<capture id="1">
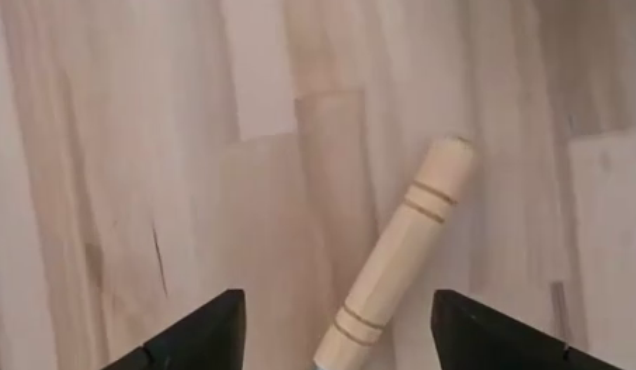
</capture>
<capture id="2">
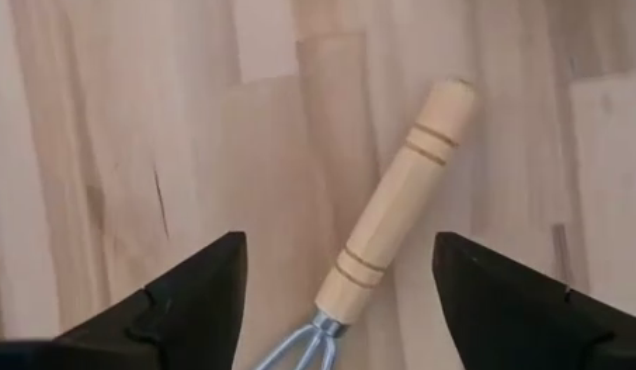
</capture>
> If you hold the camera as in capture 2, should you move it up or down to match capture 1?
up
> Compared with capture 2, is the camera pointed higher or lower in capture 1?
higher
